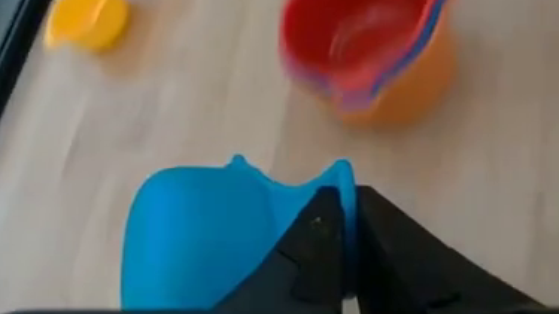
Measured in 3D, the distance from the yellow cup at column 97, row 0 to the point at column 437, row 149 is 30.9 centimetres.
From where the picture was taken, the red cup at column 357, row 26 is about 26.5 centimetres away.
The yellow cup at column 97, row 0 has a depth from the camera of 40.1 centimetres.
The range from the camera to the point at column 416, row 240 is 7.7 centimetres.
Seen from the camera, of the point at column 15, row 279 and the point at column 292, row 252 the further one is the point at column 15, row 279.
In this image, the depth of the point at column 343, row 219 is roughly 8.8 centimetres.
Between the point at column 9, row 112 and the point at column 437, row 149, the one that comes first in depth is the point at column 437, row 149.
